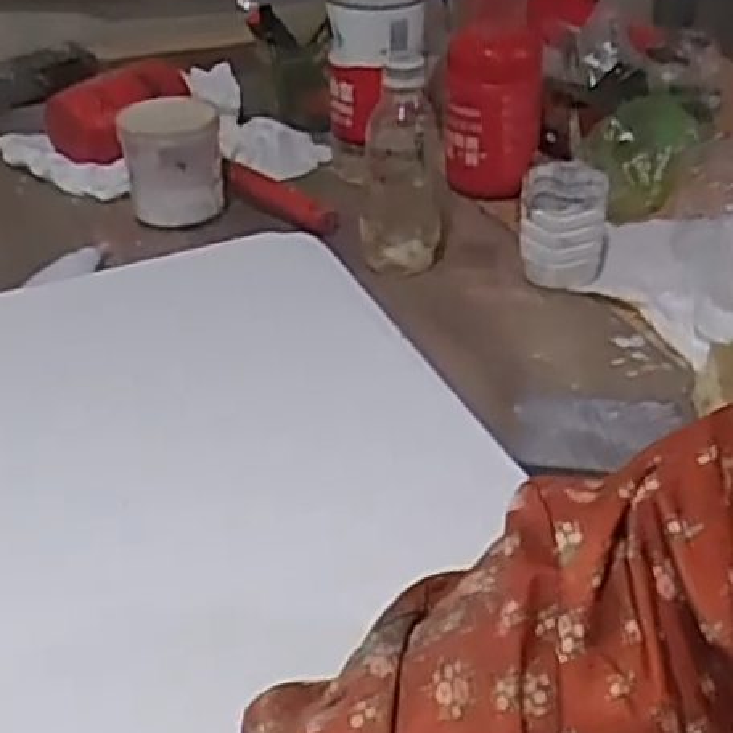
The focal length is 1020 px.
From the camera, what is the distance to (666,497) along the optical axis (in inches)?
12.36

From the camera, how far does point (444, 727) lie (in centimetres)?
30.2

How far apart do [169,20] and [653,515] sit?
3.660 feet

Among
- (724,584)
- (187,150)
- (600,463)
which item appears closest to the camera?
(724,584)

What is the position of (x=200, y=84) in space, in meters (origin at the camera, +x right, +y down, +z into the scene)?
(-0.168, -0.286, 1.025)

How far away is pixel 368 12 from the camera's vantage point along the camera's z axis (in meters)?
0.83

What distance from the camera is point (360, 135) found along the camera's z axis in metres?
0.88

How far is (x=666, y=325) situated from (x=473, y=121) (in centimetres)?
25.8

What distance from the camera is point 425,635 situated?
12.77 inches

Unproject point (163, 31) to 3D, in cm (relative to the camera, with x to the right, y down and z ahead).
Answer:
(-25.5, -42.0, 126.6)

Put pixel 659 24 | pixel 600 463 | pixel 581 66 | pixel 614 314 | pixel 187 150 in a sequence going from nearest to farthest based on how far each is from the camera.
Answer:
pixel 600 463 → pixel 614 314 → pixel 187 150 → pixel 581 66 → pixel 659 24

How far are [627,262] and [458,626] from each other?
522 mm

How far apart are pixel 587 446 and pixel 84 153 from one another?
56.2 centimetres

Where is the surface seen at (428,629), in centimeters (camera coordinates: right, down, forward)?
(2.0, 8.3, 32.7)

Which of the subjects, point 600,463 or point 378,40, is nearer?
point 600,463

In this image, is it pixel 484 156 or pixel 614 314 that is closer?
pixel 614 314

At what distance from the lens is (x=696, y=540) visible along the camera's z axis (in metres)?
0.30

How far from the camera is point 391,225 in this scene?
29.92 inches

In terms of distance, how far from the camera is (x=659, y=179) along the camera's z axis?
0.85m

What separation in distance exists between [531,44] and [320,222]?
22.1cm

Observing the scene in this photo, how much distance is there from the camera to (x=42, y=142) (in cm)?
95.6
